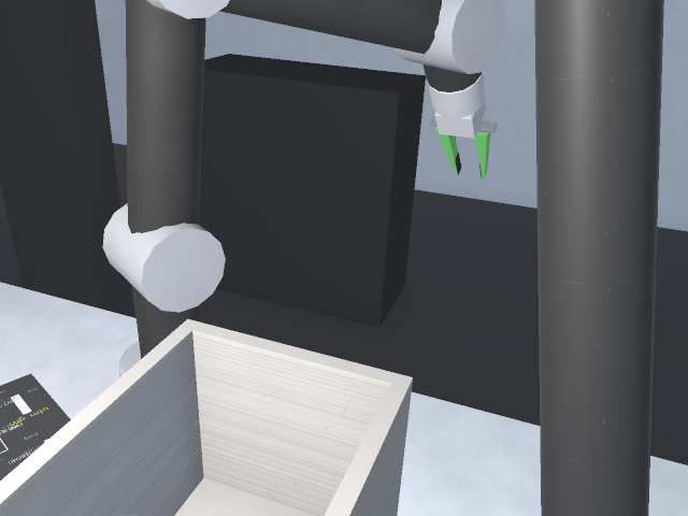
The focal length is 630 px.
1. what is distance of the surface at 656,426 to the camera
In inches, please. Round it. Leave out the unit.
72
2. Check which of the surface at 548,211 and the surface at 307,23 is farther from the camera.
surface at 307,23
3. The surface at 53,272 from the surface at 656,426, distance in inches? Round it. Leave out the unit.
76
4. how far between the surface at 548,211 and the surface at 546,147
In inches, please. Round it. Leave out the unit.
1
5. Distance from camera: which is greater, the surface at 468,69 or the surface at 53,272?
surface at 53,272
